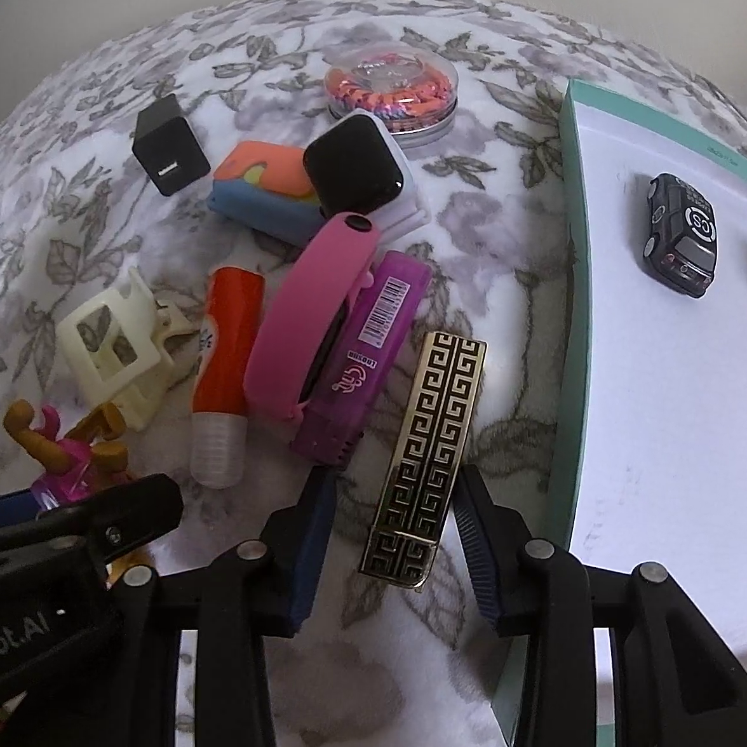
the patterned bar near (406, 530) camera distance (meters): 0.109
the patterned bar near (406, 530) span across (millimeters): 19
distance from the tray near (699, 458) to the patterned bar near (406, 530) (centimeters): 12.0
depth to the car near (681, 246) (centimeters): 12.2
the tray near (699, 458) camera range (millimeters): 119
